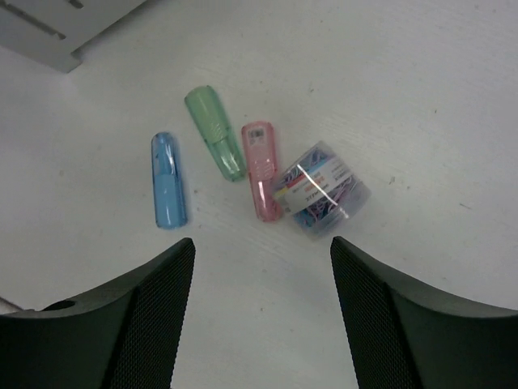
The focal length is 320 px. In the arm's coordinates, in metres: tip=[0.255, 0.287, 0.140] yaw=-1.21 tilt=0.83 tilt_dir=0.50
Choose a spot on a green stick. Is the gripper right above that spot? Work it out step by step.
Green stick: at (215, 132)
Going straight down, the gripper lands at: (286, 211)
Offset right in the image ≈ -0.058 m
Offset up in the image ≈ 0.067 m
Image right, in the arm's axes = (cos(yaw), sin(yaw)) = (cos(-1.21), sin(-1.21)) = (0.353, -0.936)
Image up, in the arm's axes = (-sin(yaw), cos(yaw)) = (0.936, 0.353)
Move = offset right · image right + offset up · image up = -0.058 · (0.353, -0.936) + 0.067 · (0.936, 0.353) = (0.042, 0.078) m
Goal = tip + move = (0.255, 0.287) + (0.042, 0.078) = (0.297, 0.365) m
Length of the move = √(0.042² + 0.078²) = 0.089 m
Lined up (within 0.02 m)? 0.089 ≥ 0.02, so no
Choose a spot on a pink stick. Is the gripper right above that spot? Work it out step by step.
Pink stick: at (262, 170)
Going straight down, the gripper lands at: (286, 211)
Offset right in the image ≈ -0.019 m
Offset up in the image ≈ 0.035 m
Image right, in the arm's axes = (cos(yaw), sin(yaw)) = (cos(-1.21), sin(-1.21)) = (0.353, -0.936)
Image up, in the arm's axes = (-sin(yaw), cos(yaw)) = (0.936, 0.353)
Move = offset right · image right + offset up · image up = -0.019 · (0.353, -0.936) + 0.035 · (0.936, 0.353) = (0.026, 0.030) m
Goal = tip + move = (0.255, 0.287) + (0.026, 0.030) = (0.281, 0.317) m
Length of the move = √(0.026² + 0.030²) = 0.040 m
Lined up (within 0.02 m)? 0.040 ≥ 0.02, so no
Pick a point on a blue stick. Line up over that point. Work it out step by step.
Blue stick: at (168, 191)
Going straight down, the gripper lands at: (286, 211)
Offset right in the image ≈ -0.100 m
Offset up in the image ≈ 0.018 m
Image right, in the arm's axes = (cos(yaw), sin(yaw)) = (cos(-1.21), sin(-1.21)) = (0.353, -0.936)
Image up, in the arm's axes = (-sin(yaw), cos(yaw)) = (0.936, 0.353)
Move = offset right · image right + offset up · image up = -0.100 · (0.353, -0.936) + 0.018 · (0.936, 0.353) = (-0.018, 0.100) m
Goal = tip + move = (0.255, 0.287) + (-0.018, 0.100) = (0.237, 0.387) m
Length of the move = √((-0.018)² + 0.100²) = 0.102 m
Already lined up (within 0.02 m)? 0.102 ≥ 0.02, so no
